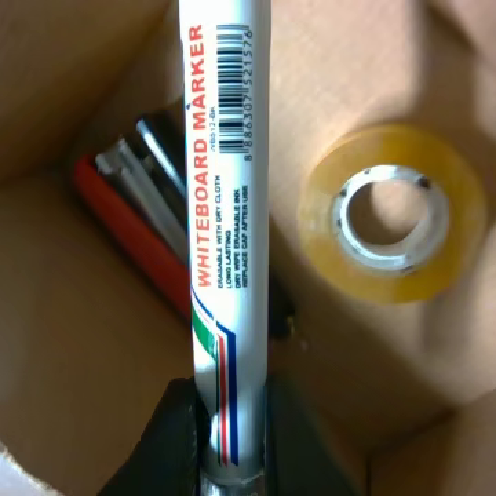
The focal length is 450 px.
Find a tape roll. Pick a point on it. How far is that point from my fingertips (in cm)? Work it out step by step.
Where the fingertips would meet: pixel (223, 410), depth: about 9.5 cm
Tape roll: pixel (396, 273), depth: about 14.5 cm
Forward = object depth - fingertip depth = 14.5 - 9.5 = 5.0 cm
Right of the fingertips: about 5.6 cm
Down from the fingertips: about -2.6 cm
Distance = sqrt(forward^2 + right^2 + down^2) = sqrt(5.0^2 + 5.6^2 + (-2.6)^2) = 7.9 cm
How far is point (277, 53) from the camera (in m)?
0.144
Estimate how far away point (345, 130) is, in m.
0.148
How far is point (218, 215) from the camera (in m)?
0.068
